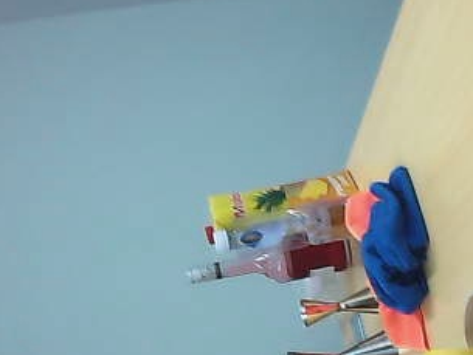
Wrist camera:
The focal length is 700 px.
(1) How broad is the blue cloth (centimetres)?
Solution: 8.1 centimetres
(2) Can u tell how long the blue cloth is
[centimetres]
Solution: 17.2 centimetres
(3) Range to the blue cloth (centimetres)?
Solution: 81.0 centimetres
